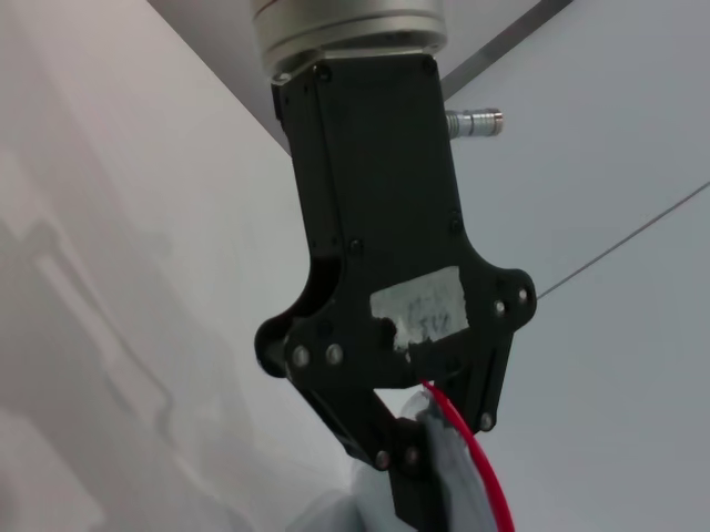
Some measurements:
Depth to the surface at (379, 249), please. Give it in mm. about 171 millimetres
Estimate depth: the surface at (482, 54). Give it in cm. about 78.9 centimetres
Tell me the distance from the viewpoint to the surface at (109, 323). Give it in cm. about 26.8 centimetres
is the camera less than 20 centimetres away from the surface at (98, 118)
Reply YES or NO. NO
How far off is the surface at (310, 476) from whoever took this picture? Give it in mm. about 316 millimetres
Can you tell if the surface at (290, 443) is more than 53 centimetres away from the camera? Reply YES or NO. NO
